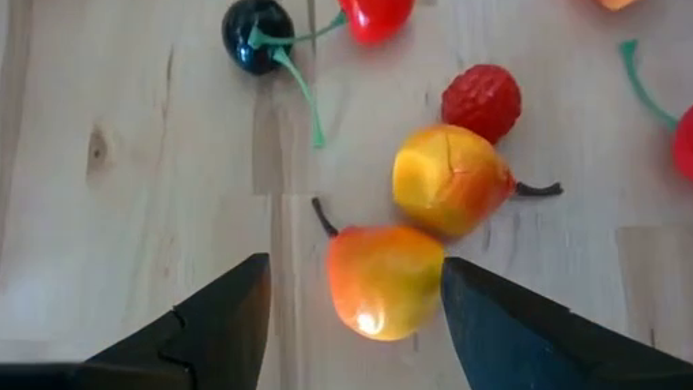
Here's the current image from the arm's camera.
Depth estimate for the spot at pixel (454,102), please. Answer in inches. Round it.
5 inches
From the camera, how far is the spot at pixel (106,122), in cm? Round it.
16 centimetres
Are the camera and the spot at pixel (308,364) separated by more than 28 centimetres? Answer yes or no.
no
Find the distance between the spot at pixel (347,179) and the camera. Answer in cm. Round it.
15 centimetres
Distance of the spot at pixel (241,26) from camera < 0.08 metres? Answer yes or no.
no
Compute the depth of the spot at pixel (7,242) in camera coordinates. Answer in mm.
154 millimetres
